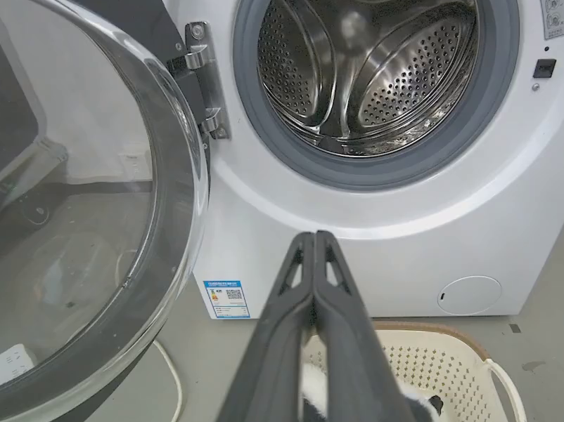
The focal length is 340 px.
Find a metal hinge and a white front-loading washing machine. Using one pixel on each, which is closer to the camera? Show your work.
Metal hinge: at (200, 46), depth ≈ 39.1 cm
White front-loading washing machine: at (393, 168), depth ≈ 49.5 cm
Depths: 39.1 < 49.5
Closer to the camera: metal hinge
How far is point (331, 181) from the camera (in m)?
0.51
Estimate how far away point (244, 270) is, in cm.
59.0
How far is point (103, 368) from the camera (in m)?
0.26
